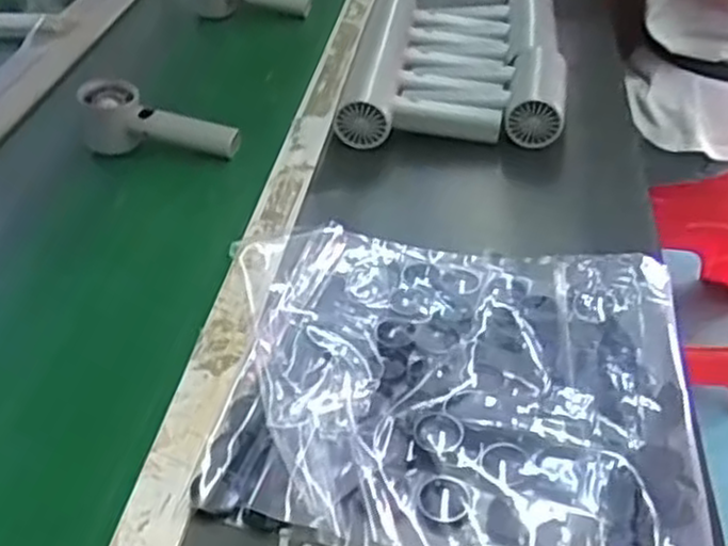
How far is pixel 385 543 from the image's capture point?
46.5 cm

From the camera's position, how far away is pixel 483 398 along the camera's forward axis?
1.754 ft

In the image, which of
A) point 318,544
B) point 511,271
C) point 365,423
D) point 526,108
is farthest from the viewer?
point 526,108

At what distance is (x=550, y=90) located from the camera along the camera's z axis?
2.476 feet

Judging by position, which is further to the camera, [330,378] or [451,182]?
[451,182]

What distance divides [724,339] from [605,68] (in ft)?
2.407

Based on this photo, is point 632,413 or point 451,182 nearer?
point 632,413

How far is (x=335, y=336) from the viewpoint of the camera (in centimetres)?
57.6

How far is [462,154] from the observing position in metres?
0.787

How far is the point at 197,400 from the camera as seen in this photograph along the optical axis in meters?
0.550

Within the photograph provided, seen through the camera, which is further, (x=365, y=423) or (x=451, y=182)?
(x=451, y=182)

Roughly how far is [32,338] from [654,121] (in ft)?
2.947

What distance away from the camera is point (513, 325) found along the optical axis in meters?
0.582

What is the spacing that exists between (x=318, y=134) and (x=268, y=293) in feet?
0.882

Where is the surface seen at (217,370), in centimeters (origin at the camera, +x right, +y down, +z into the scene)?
(-10.2, 6.8, 57.5)

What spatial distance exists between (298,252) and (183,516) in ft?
0.787

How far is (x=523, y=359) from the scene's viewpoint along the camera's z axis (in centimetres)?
55.9

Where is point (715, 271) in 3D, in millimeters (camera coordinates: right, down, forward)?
(674, -3, 1565)

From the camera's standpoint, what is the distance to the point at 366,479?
49.0 centimetres

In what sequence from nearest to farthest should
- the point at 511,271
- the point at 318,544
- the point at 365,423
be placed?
the point at 318,544 < the point at 365,423 < the point at 511,271

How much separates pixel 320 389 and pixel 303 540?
0.346 feet

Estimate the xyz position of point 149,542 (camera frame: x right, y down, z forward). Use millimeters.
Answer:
(-122, 153, 470)

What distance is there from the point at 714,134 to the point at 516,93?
0.482 m
